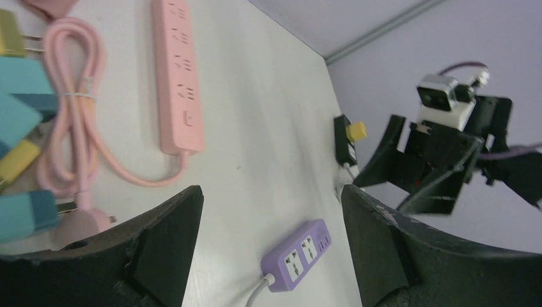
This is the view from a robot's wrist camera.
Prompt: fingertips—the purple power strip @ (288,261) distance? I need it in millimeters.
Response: 260 mm

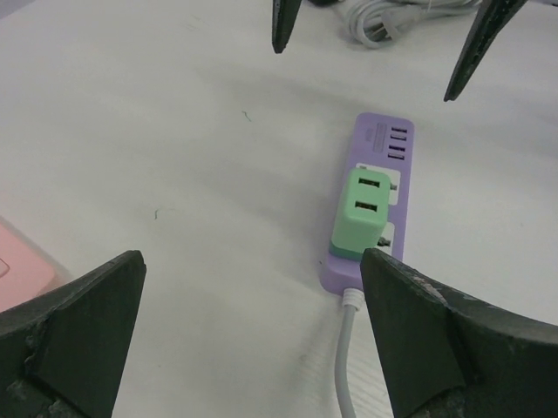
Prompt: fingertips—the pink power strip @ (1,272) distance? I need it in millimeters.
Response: 198 mm

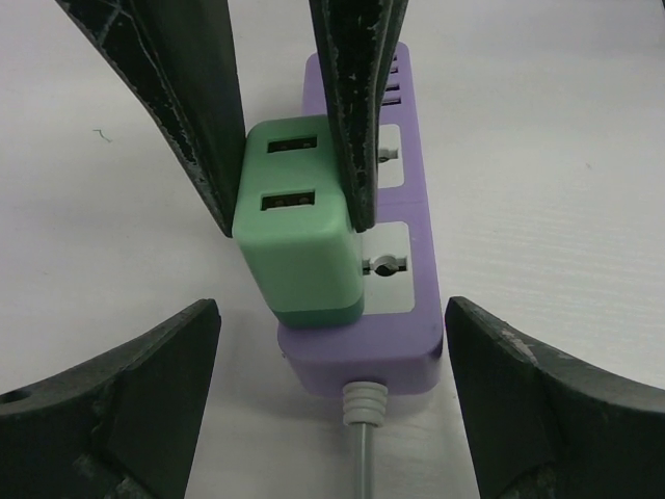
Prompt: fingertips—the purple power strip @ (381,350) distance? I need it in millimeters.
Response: 29 mm

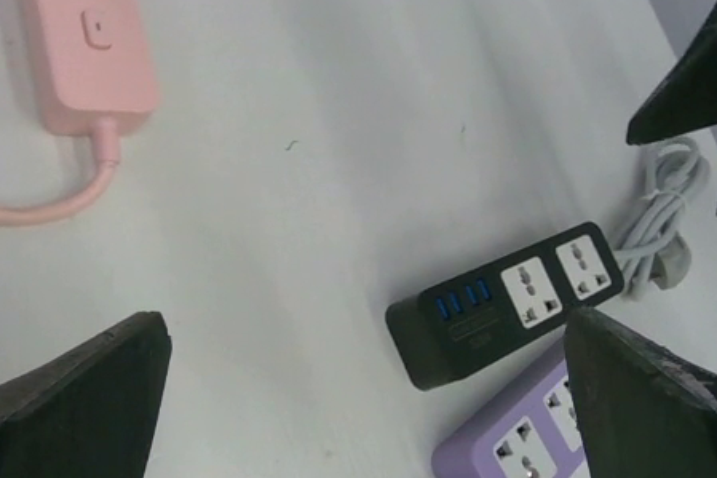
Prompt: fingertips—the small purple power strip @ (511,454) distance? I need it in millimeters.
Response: 222 mm

